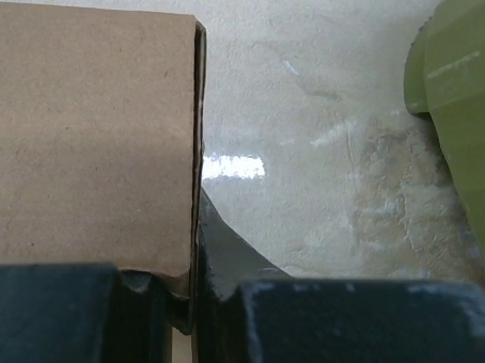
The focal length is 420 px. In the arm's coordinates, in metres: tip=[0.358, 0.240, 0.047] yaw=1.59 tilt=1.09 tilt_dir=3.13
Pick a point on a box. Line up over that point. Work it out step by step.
Box: at (9, 132)
Spot straight below the gripper: (180, 195)
Error right in the picture ≈ -0.037 m
Error up in the picture ≈ 0.005 m
Picture right, in the arm's axes = (cos(yaw), sin(yaw)) = (cos(1.59), sin(1.59)) = (-0.019, 1.000)
Picture up, in the arm's axes = (-sin(yaw), cos(yaw)) = (-1.000, -0.019)
Move = error right * picture right + error up * picture up = -0.037 * (-0.019, 1.000) + 0.005 * (-1.000, -0.019) = (-0.004, -0.037) m
New position = tip + move = (0.358, 0.240) + (-0.004, -0.037) = (0.354, 0.203) m
Length of the move = sqrt((-0.004)^2 + (-0.037)^2) = 0.037 m
Lined up already (within 0.02 m)? 0.037 >= 0.02, so no
